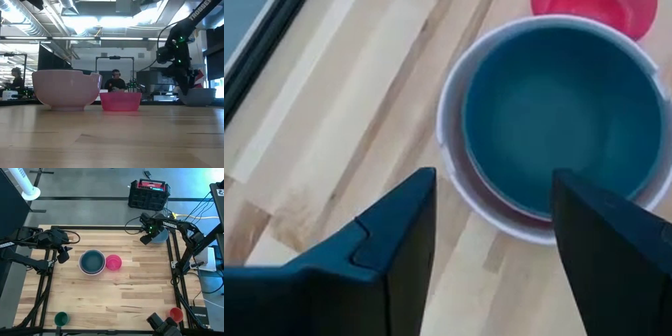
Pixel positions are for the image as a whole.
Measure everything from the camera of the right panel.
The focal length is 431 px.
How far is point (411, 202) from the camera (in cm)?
8.4
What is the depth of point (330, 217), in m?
0.42
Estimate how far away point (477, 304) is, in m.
0.38
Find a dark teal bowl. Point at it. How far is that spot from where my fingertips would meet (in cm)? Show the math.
Where the fingertips would meet: pixel (488, 189), depth ≈ 11.0 cm
Dark teal bowl: pixel (564, 126), depth ≈ 36.7 cm
Ahead = object depth − fingertip depth = 36.7 − 11.0 = 25.7 cm
Right of the fingertips ≈ 8.8 cm
Down from the fingertips ≈ -0.8 cm
Distance = √(ahead² + right² + down²) = √(25.7² + 8.8² + (-0.8)²) = 27.2 cm
